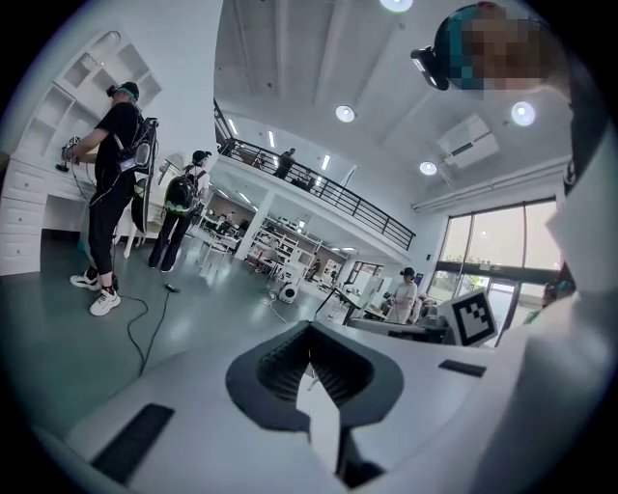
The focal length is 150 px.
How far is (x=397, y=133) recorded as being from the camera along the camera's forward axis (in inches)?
152.39

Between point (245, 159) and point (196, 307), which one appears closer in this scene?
point (196, 307)

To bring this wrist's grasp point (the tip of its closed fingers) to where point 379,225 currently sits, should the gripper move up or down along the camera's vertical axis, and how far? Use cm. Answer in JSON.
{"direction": "up", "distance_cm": 94.9}

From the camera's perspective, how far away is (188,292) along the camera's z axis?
1.56 m

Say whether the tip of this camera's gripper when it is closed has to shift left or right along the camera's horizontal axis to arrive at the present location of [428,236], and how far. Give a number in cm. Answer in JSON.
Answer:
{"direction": "right", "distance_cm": 452.2}

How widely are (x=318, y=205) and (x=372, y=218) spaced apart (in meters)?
2.22

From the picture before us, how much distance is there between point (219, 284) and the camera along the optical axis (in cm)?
232.8

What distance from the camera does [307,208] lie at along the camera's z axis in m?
4.75

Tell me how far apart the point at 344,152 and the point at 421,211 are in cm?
414.9

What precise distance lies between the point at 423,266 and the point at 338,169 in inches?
224.65

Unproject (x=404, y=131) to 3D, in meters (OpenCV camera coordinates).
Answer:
(3.233, -3.993, 3.662)

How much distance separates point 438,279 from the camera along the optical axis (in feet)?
12.82

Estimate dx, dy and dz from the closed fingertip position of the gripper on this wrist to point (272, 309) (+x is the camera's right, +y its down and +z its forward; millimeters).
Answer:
(-671, 1056, 2376)

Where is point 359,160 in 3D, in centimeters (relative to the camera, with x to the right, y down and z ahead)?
(205.0, -358.4, 525.7)

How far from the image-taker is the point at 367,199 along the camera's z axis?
5.68 m

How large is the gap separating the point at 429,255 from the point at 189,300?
6425 mm

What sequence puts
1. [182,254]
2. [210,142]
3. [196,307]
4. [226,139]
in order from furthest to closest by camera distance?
1. [226,139]
2. [182,254]
3. [210,142]
4. [196,307]

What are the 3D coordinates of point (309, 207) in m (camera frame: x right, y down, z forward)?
(0.002, -1.341, 4.735)

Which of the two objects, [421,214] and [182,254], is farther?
[421,214]

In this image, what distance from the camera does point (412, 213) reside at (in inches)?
216.60

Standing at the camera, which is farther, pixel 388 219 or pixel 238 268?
pixel 388 219

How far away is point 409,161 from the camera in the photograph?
14.814 ft

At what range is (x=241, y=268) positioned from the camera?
3.96m

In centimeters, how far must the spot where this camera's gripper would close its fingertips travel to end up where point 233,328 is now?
183.1

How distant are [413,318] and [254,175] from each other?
6.11 meters

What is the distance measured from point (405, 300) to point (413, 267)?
303.3 cm

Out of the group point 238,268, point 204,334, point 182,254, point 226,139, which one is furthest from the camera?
point 226,139
